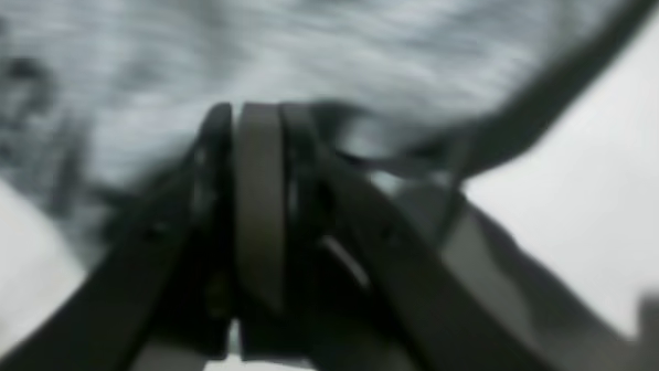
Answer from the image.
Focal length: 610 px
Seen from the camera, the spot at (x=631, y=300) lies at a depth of 171 mm.
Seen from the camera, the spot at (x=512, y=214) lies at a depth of 184 mm.
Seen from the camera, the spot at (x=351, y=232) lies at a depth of 87 mm.
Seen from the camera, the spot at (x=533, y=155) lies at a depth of 183 mm.
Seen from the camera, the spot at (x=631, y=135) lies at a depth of 173 mm.
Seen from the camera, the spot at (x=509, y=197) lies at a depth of 184 mm.
